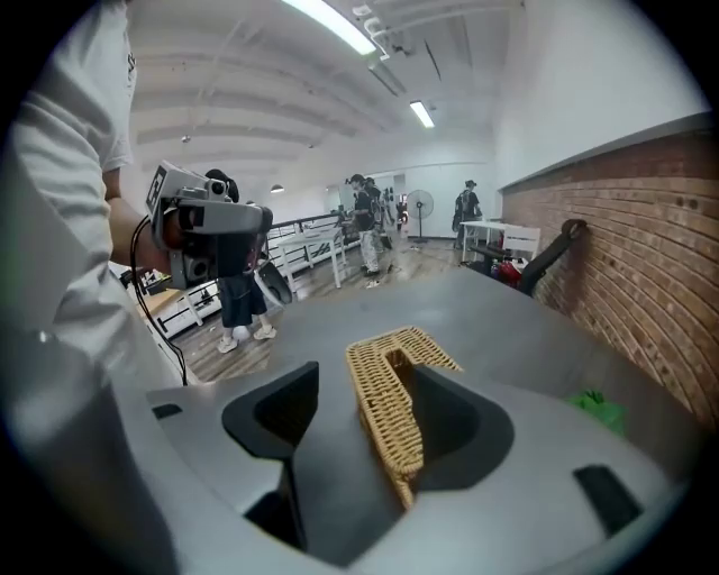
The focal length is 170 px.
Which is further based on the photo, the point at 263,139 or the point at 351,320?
the point at 263,139

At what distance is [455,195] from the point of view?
3.997 metres

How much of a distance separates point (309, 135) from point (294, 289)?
4.508 meters

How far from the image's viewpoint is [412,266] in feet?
9.869

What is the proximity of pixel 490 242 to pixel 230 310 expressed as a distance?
4.919m

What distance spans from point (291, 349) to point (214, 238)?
319 millimetres

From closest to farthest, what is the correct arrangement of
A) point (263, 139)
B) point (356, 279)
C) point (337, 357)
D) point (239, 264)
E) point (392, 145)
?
1. point (239, 264)
2. point (337, 357)
3. point (356, 279)
4. point (263, 139)
5. point (392, 145)

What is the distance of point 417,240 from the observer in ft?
15.790

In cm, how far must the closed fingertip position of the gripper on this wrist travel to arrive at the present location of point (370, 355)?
11.4

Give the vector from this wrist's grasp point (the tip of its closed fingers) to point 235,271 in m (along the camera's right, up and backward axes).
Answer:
(-0.158, 0.068, -0.078)

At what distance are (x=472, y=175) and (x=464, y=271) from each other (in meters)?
4.585

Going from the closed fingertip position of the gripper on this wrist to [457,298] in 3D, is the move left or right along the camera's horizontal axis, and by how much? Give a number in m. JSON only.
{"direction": "right", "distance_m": 0.311}

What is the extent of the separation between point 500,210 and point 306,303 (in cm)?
500.2

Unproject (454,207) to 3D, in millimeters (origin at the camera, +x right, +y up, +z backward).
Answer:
(2463, 2096, -4142)

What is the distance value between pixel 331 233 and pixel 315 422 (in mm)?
2530

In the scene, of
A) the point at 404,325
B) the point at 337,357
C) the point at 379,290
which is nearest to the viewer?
the point at 337,357

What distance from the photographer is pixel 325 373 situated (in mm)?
319

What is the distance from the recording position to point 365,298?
23.08 inches

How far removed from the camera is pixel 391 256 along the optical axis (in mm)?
3705

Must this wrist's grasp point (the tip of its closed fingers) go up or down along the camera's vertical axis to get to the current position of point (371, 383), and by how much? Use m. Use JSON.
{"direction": "down", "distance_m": 0.060}

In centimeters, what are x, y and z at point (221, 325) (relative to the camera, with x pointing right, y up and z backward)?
(-192.7, -56.9, -184.2)

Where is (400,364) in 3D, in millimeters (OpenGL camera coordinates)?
(47, -110, -212)

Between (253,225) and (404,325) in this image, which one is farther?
(404,325)

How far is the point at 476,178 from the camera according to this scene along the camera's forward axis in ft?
11.475

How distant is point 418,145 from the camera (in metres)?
3.906

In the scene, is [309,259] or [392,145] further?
[392,145]

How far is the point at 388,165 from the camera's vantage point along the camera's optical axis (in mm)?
4584
